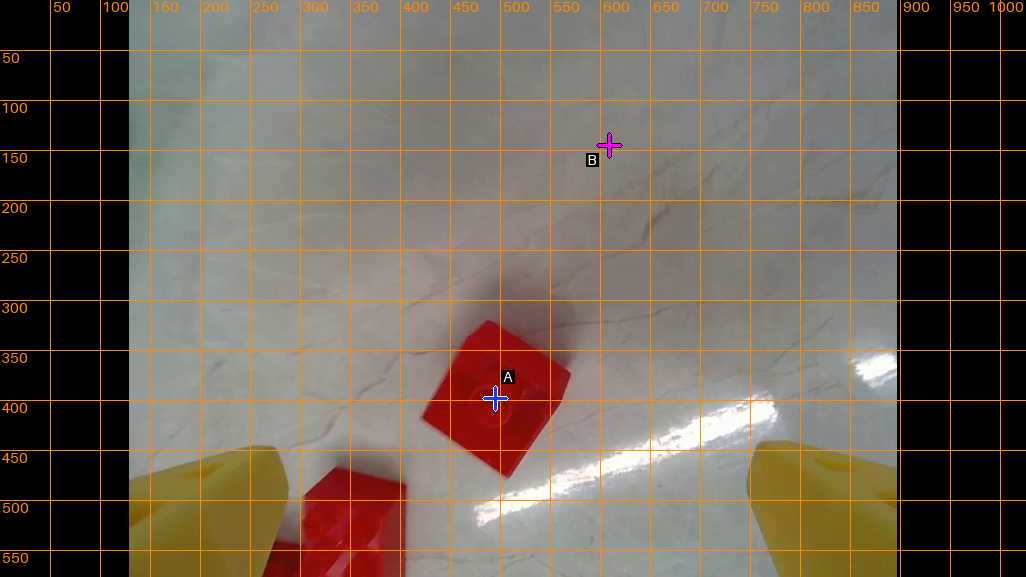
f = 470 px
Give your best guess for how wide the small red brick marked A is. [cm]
3.2cm
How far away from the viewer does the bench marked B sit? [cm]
13.5cm
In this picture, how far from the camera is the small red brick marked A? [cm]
13.7cm
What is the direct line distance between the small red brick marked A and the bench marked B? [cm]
8.0cm
